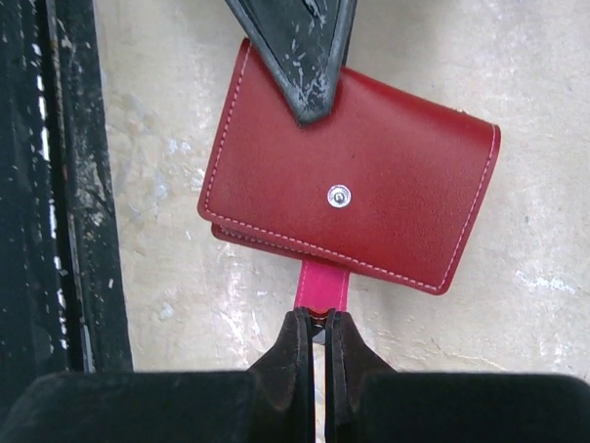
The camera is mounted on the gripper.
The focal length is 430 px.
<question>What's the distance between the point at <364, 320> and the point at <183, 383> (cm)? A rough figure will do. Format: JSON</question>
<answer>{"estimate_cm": 20}</answer>
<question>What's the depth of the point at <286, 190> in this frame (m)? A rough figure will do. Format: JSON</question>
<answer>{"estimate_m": 0.16}</answer>
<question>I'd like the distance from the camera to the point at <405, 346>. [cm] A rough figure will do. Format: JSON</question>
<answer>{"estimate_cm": 22}</answer>
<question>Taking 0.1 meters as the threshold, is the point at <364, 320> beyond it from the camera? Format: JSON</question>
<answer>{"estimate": true}</answer>
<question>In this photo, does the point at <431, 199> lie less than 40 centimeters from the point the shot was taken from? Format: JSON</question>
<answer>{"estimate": true}</answer>
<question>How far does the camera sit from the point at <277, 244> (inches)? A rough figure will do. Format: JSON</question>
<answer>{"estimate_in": 6}</answer>
